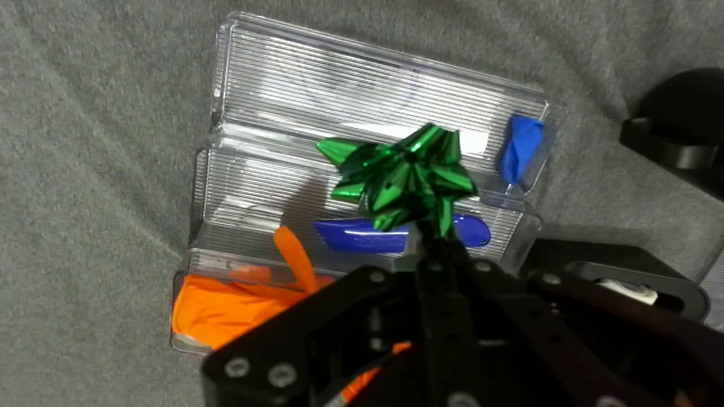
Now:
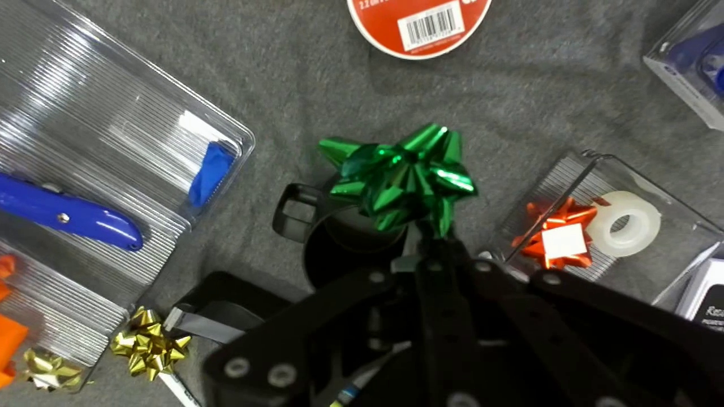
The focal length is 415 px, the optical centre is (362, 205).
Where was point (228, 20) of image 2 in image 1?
out of view
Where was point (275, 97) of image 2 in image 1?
[571, 44]
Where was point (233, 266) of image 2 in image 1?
[543, 229]
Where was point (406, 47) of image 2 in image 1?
out of view
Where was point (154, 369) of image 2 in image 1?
hidden
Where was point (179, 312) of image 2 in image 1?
hidden
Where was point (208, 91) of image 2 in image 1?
[502, 66]
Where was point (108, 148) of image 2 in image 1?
hidden
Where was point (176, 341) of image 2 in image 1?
hidden
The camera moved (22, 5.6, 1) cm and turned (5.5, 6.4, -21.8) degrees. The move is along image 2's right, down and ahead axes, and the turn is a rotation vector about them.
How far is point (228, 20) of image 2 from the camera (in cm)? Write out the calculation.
Same point in image 1: out of view, so can't triangulate
Depth by eye ≈ 31.0 cm
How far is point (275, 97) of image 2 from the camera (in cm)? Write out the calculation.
Same point in image 1: (571, 44)
Lens distortion: small
Without the rotation = (571, 44) rotated by (-5.5, -6.4, 21.8) degrees = (546, 168)
Parallax in x = 546 - 275 = 271 px
Pixels from centre = 546 - 362 = 184 px
Depth = (focal length * move right - pixels from centre * move ahead) / parallax = (415 * 22 - 184 * 1) / 271 = (9130 - 184) / 271 = 8946 / 271 = 33.0 cm
